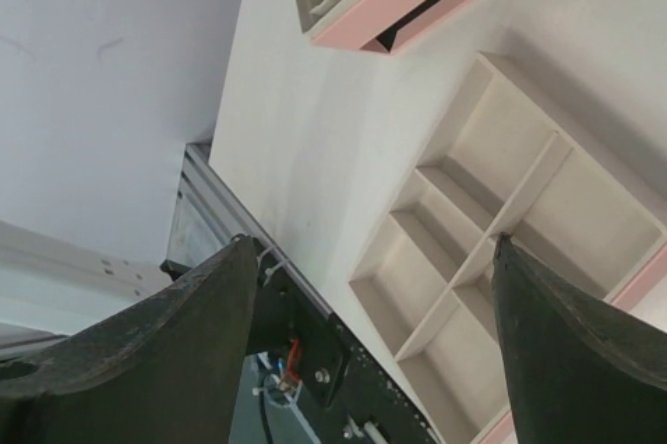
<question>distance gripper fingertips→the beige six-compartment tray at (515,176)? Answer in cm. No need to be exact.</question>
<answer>Approximately 25 centimetres.</answer>
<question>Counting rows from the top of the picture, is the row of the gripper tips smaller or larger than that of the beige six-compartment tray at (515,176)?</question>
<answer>Larger.</answer>
